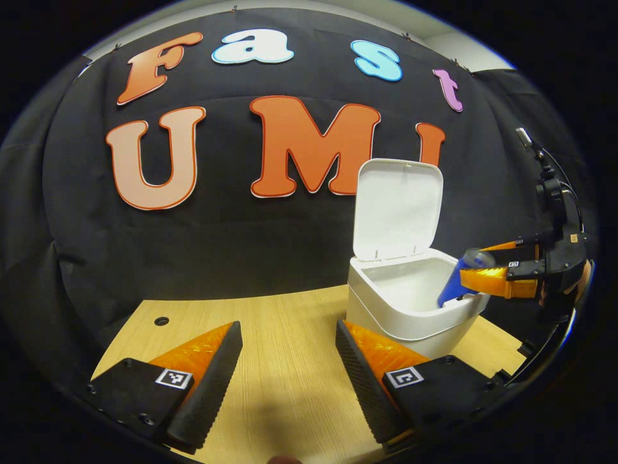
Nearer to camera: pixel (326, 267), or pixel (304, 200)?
pixel (304, 200)
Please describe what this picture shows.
A wide-angle view shows a gripper's two jaws over a light wooden surface, with a second gripper at the right holding a blue object at an open white bin, in front of a black backdrop decorated with large colourful letters.
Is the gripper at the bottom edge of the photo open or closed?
The gripper is open.
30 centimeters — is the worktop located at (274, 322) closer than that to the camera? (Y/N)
N
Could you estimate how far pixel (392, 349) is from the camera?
roughly 9.4 centimeters
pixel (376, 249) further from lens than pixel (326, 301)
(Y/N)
N
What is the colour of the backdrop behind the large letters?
Black
